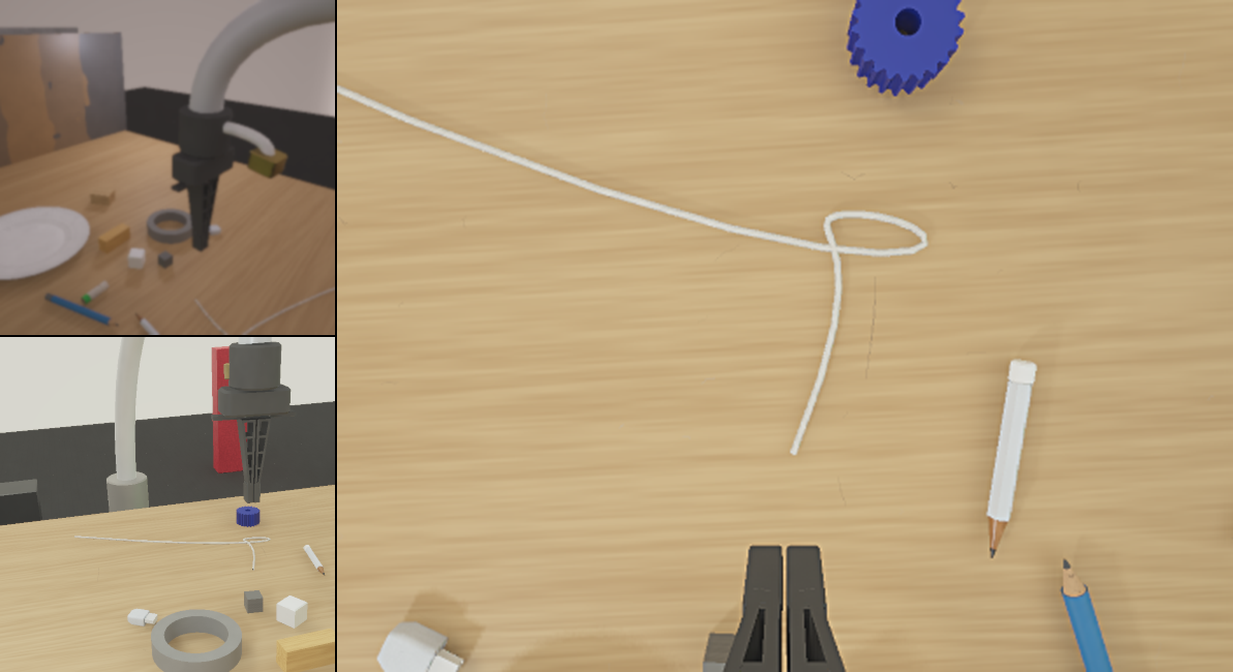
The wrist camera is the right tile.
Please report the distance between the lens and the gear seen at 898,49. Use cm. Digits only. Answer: 23.2
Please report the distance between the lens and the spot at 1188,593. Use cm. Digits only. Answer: 28.9
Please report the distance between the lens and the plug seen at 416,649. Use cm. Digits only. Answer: 28.7
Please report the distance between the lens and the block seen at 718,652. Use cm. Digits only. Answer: 28.3
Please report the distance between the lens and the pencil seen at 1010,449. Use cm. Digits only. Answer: 27.0
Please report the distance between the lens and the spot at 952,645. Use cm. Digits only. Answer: 29.6
